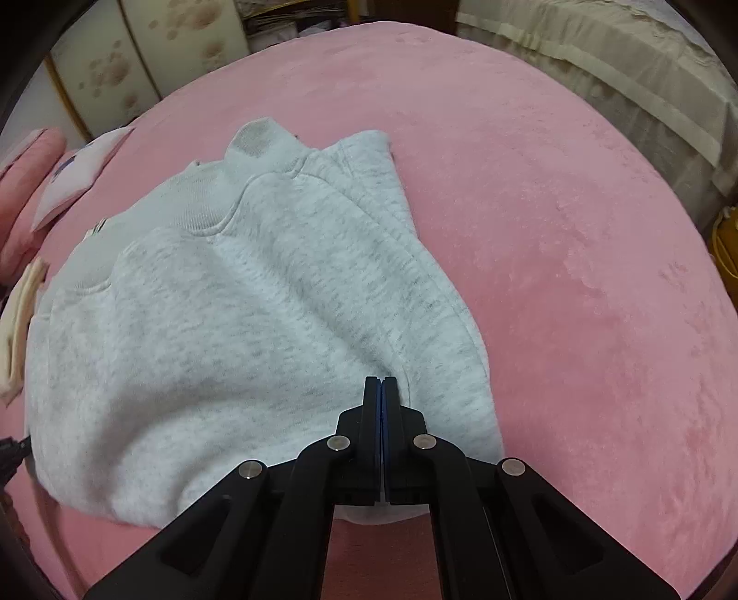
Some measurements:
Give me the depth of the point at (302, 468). around 6.8 cm
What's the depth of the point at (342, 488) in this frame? around 6.7 cm
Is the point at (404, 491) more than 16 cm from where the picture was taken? nope
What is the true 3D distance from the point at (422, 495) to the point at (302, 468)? around 3.5 cm
